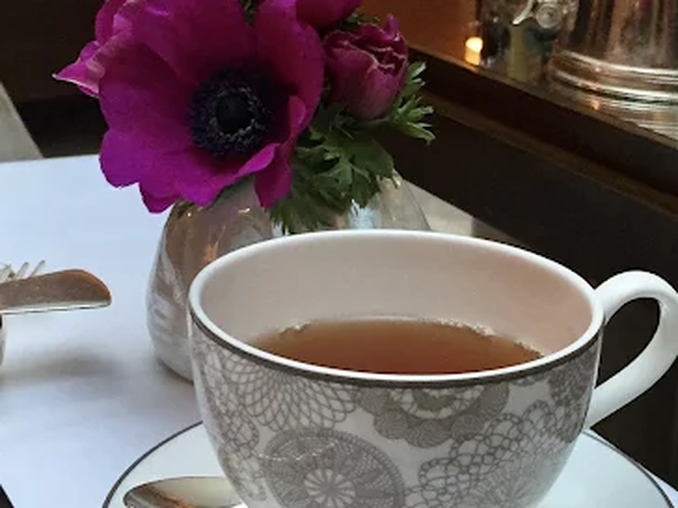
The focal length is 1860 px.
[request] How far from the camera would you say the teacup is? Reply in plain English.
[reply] From the lens, the teacup is about 44.0 cm away.
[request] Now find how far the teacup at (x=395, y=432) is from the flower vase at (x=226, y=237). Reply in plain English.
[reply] The segment joining the flower vase at (x=226, y=237) and the teacup at (x=395, y=432) has a length of 16.1 cm.
